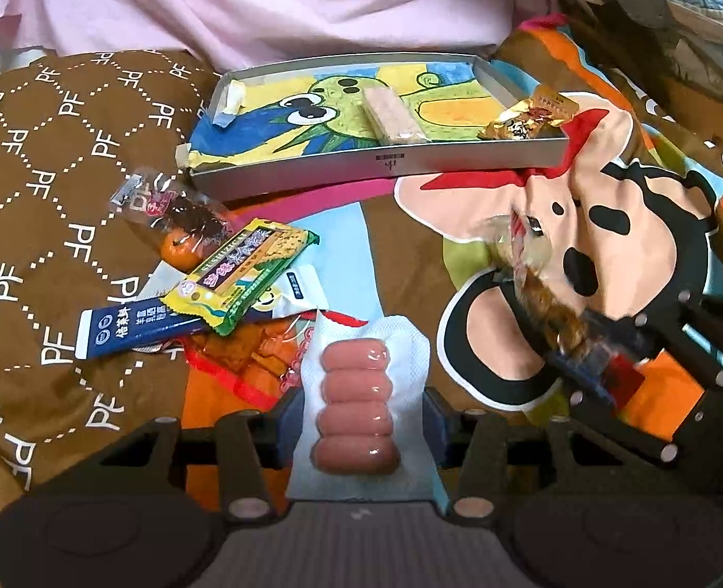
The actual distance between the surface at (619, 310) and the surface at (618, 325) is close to eight centimetres.
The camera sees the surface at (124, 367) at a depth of twenty-one centimetres.
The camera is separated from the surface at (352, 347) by seventeen centimetres.
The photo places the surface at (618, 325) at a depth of seventeen centimetres.
